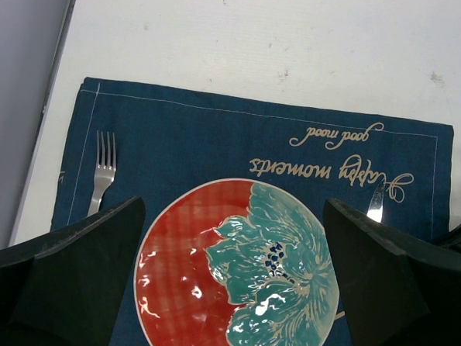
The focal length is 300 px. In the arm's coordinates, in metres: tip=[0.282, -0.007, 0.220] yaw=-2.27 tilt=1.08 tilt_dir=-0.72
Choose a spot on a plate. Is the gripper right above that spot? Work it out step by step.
Plate: at (235, 269)
Going straight down, the gripper lands at: (234, 218)
Gap right in the picture: about 0.000 m
Gap up in the picture: about -0.055 m
Picture right, in the arm's axes = (cos(yaw), sin(yaw)) = (cos(-2.27), sin(-2.27)) = (-0.644, -0.765)
Picture up, in the arm's axes = (-sin(yaw), cos(yaw)) = (0.765, -0.644)
Move = gap right * picture right + gap up * picture up = 0.000 * (-0.644, -0.765) + (-0.055) * (0.765, -0.644) = (-0.042, 0.035) m
Target = tip + move = (0.282, -0.007) + (-0.042, 0.035) = (0.240, 0.028) m
Distance to move = sqrt((-0.042)^2 + 0.035^2) = 0.055 m
Lined up (within 0.02 m)? 0.055 >= 0.02, so no
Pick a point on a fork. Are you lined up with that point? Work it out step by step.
Fork: at (105, 168)
Going straight down, the gripper lands at: (234, 218)
Gap right in the picture: about -0.153 m
Gap up in the picture: about 0.058 m
Picture right, in the arm's axes = (cos(yaw), sin(yaw)) = (cos(-2.27), sin(-2.27)) = (-0.644, -0.765)
Picture up, in the arm's axes = (-sin(yaw), cos(yaw)) = (0.765, -0.644)
Move = gap right * picture right + gap up * picture up = -0.153 * (-0.644, -0.765) + 0.058 * (0.765, -0.644) = (0.143, 0.080) m
Target = tip + move = (0.282, -0.007) + (0.143, 0.080) = (0.425, 0.073) m
Distance to move = sqrt(0.143^2 + 0.080^2) = 0.164 m
Lined up (within 0.02 m)? 0.164 >= 0.02, so no
